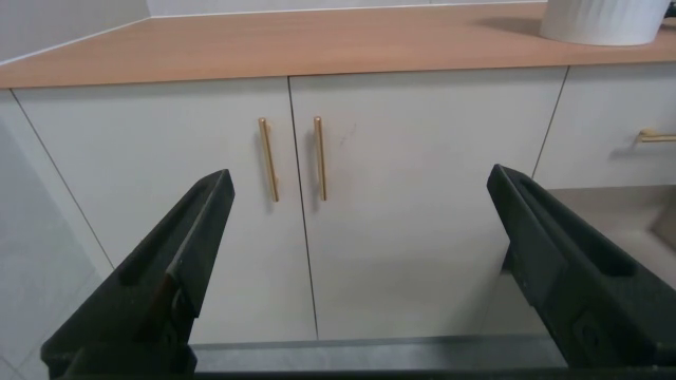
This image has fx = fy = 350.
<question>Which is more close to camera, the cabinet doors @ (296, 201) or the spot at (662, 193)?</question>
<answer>cabinet doors @ (296, 201)</answer>
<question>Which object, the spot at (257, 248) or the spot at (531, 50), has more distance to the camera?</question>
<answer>spot at (257, 248)</answer>
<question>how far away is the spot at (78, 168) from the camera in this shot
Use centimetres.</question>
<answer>55</answer>
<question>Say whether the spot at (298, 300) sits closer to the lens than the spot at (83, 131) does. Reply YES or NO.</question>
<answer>NO</answer>
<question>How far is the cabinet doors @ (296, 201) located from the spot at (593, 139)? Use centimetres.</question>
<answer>49</answer>
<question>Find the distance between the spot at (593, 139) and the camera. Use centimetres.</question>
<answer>55</answer>
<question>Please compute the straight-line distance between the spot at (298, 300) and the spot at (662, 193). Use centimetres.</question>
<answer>79</answer>
